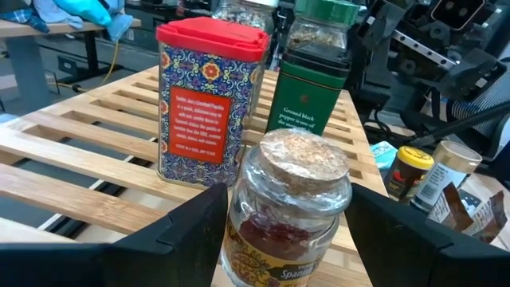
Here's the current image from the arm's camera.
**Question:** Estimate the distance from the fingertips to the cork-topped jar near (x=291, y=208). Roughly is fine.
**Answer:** 3 cm

